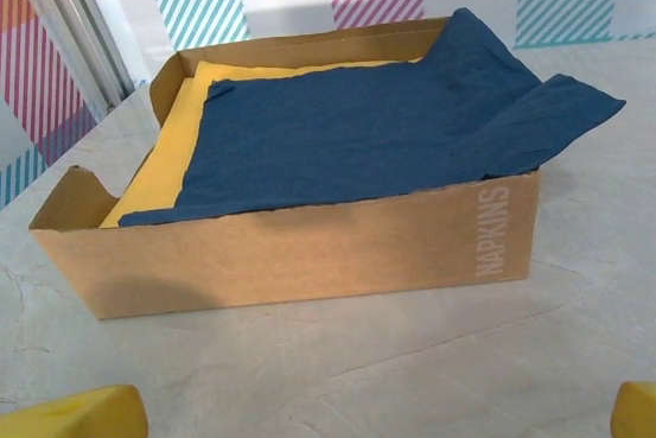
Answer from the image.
Operator: If the jaws kept going straight ahead, would they pass within 0.78 in of the cardboard box marked NAPKINS seen at (298, 246)?
Robot: no
Operator: Tell me the along-axis distance from the gripper's tips to the cardboard box marked NAPKINS seen at (298, 246).
Robot: 4.0 in
